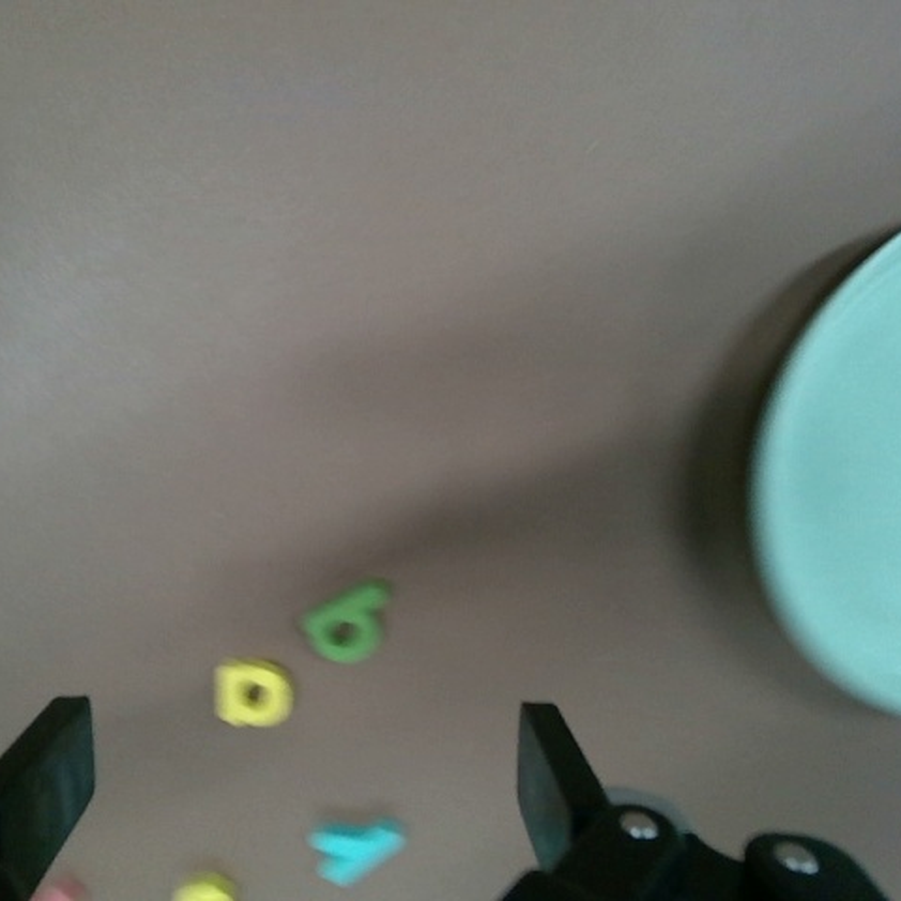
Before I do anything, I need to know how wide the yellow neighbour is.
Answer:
0.032m.
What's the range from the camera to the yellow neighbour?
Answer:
0.289m.
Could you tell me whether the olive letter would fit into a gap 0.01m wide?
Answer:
No.
